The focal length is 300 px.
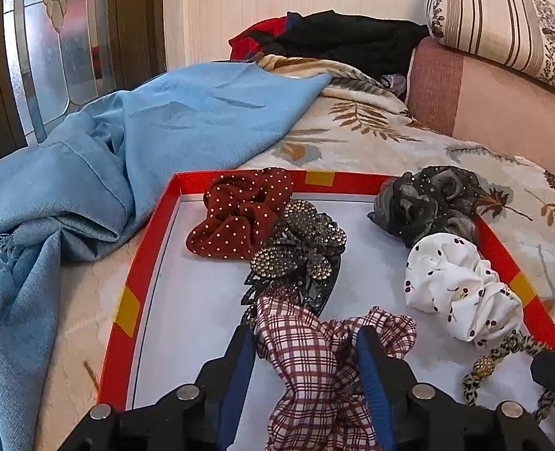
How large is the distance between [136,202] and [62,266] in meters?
0.085

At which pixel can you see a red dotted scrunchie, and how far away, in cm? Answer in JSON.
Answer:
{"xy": [240, 216], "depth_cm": 19.9}

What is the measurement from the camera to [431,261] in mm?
164

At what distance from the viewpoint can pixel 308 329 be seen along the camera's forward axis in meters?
0.108

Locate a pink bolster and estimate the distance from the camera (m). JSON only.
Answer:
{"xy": [531, 123], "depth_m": 0.427}

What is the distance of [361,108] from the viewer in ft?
1.627

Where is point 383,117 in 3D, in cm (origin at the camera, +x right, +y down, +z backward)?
(18.1, -19.4, -48.6)

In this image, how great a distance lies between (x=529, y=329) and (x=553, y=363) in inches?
2.73

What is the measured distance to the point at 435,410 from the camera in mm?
58

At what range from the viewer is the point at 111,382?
0.116 meters

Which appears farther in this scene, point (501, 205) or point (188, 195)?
point (501, 205)

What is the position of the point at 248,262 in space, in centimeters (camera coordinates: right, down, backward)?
(-1.9, 2.5, -20.4)

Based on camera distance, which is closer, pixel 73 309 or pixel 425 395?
pixel 425 395

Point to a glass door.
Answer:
(48, 24)

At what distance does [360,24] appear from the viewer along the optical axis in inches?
24.51

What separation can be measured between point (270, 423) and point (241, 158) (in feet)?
0.896

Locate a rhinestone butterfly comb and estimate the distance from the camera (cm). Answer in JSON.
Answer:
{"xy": [304, 251], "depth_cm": 14.8}

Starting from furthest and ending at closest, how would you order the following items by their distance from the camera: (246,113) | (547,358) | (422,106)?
(422,106)
(246,113)
(547,358)

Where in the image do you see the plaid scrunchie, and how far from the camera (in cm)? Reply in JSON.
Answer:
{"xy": [324, 399], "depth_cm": 9.2}

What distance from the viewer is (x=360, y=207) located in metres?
0.255

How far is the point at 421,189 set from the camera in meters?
0.209

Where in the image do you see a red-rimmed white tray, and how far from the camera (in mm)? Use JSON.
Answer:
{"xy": [146, 266], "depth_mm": 183}
